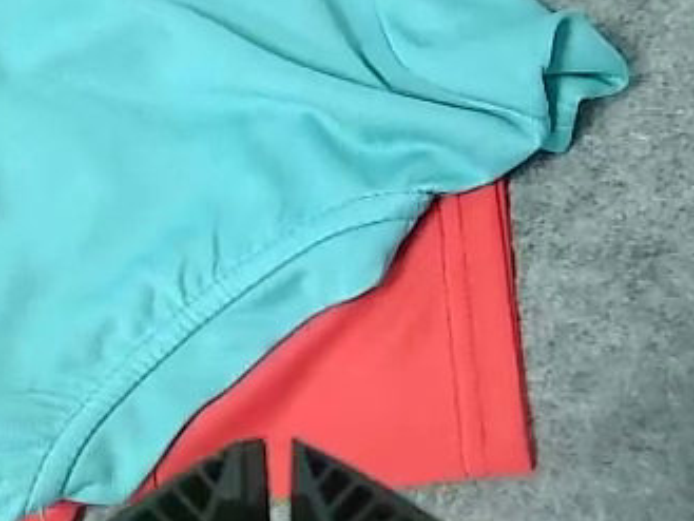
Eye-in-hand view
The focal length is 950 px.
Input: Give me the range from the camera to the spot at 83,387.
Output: 26.6 centimetres or so.
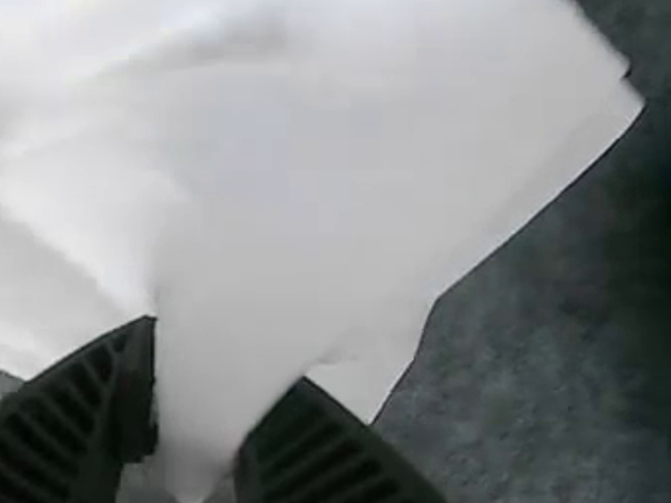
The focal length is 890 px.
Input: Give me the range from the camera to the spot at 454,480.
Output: 21.8 centimetres or so.
